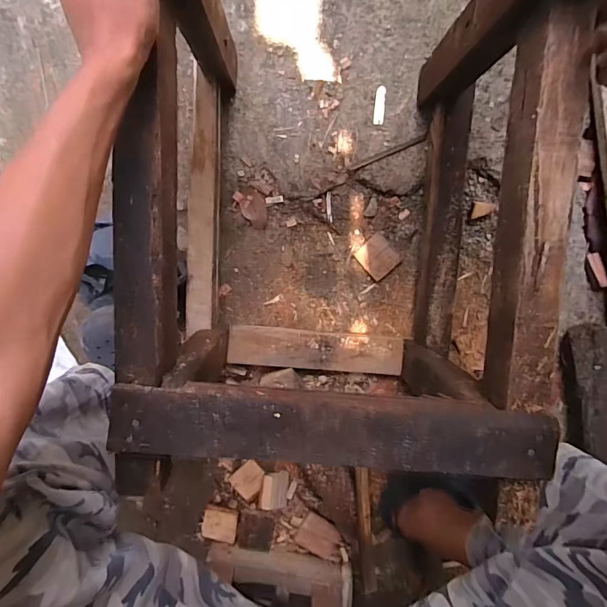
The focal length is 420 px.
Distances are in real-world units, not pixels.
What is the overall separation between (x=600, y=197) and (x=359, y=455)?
61.5cm

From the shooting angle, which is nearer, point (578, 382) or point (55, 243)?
point (55, 243)

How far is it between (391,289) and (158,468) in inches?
19.24

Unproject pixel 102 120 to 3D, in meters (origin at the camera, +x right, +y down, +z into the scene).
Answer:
(-0.143, -0.130, 0.283)

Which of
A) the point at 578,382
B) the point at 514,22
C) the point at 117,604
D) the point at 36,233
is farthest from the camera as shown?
the point at 578,382

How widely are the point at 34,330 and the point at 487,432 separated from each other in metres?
0.373

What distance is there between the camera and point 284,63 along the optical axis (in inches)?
25.92

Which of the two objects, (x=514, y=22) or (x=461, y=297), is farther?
(x=461, y=297)

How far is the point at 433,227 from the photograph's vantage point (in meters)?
0.654

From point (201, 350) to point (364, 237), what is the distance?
1.211 feet

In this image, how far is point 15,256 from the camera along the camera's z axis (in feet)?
0.759

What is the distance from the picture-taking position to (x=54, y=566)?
30.4cm

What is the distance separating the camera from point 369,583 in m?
0.714

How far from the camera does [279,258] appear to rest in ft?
2.388

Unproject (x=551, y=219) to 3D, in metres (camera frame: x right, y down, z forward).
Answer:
(0.219, -0.075, 0.384)

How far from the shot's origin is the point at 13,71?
0.656 m

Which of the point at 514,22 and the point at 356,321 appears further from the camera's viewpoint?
the point at 356,321

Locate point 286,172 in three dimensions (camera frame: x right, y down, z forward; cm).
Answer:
(-3.1, -21.9, 68.7)

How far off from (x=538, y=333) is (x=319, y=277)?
39.9 centimetres

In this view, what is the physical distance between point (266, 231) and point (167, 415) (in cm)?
40.9

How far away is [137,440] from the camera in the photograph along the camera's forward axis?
38.0 cm

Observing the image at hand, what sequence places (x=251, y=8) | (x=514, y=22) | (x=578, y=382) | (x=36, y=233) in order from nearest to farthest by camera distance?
(x=36, y=233)
(x=514, y=22)
(x=251, y=8)
(x=578, y=382)

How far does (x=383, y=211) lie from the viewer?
0.725 metres
